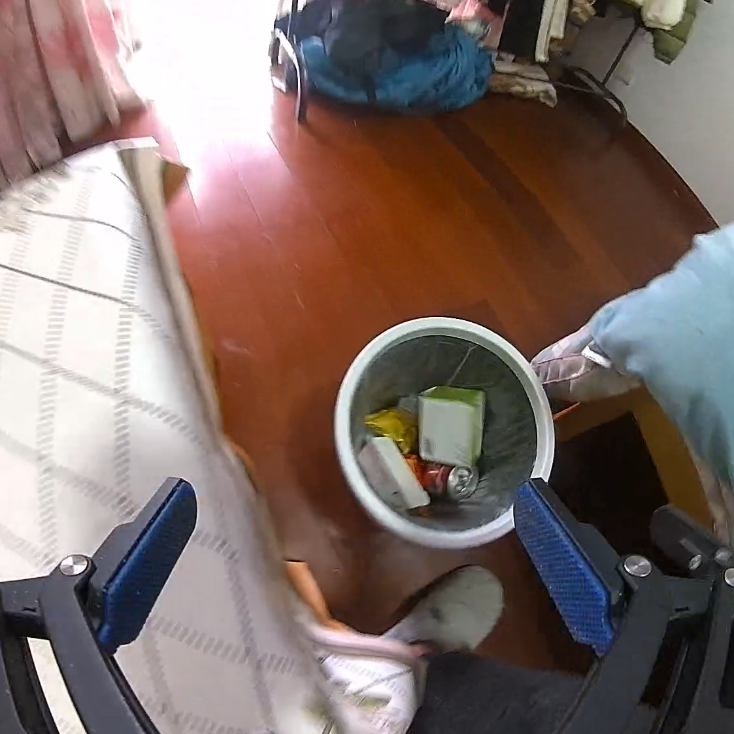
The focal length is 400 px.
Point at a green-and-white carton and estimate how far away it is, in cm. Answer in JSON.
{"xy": [451, 425], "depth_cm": 50.1}
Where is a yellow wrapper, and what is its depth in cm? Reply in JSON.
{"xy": [389, 429], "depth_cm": 56.9}
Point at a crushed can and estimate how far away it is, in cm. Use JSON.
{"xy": [461, 481], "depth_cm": 50.5}
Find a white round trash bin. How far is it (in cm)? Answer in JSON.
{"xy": [350, 406], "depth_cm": 39.9}
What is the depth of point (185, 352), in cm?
29.0
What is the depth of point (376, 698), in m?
0.24
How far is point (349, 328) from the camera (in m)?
0.74
